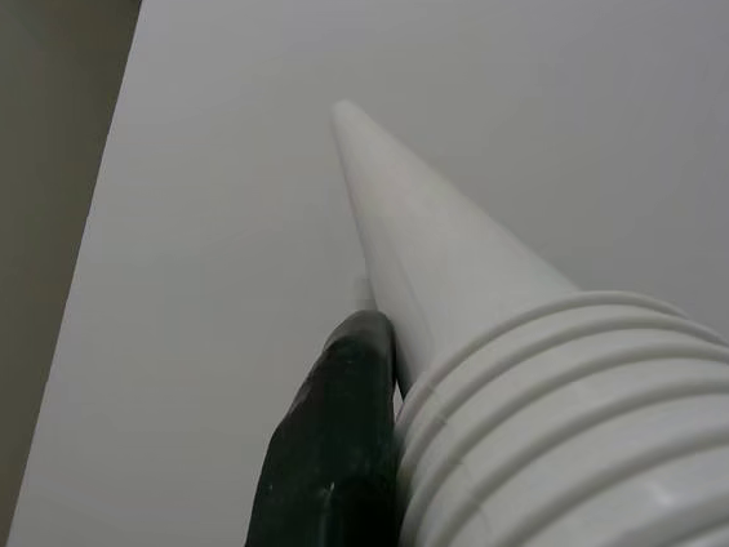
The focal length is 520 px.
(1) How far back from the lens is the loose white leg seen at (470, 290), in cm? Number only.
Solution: 7.1
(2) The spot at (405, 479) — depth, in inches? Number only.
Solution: 2.5
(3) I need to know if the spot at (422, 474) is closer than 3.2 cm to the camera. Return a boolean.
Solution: false
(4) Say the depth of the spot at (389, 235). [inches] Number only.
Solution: 3.5
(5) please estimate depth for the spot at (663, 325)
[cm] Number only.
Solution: 6.3
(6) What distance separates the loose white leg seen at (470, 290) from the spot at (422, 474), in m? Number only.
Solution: 0.025
